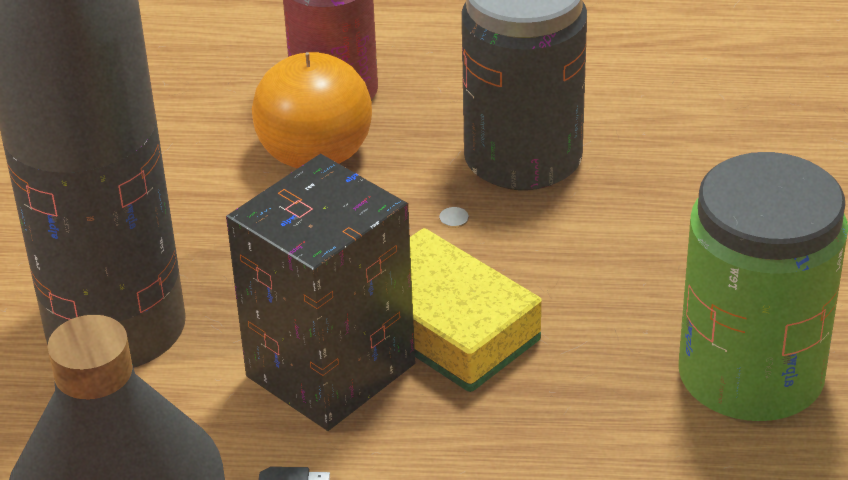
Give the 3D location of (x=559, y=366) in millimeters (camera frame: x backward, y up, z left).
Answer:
(-1144, -76, -82)

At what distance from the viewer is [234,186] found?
1.285 meters

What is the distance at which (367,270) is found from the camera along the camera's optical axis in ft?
3.492

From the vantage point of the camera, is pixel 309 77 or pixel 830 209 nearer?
pixel 830 209

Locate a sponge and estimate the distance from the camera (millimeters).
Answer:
[467, 313], 1131 millimeters

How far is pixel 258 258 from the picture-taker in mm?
1060

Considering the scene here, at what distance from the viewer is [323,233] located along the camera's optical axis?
1.047 m

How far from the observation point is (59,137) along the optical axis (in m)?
1.035

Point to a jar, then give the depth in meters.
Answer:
(762,285), 1.029 meters

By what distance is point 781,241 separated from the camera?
1013 millimetres

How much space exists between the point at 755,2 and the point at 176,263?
1.740 ft

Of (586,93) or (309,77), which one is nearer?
(309,77)

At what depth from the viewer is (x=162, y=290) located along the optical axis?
1.136 m

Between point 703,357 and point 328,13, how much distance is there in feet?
1.216

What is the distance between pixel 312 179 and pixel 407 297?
91mm

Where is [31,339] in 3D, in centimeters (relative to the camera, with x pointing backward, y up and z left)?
(-117.5, -6.2, 24.4)

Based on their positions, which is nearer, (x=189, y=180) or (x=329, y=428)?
(x=329, y=428)

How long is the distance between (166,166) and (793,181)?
46.0cm

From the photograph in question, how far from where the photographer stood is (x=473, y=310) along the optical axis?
1.133 metres
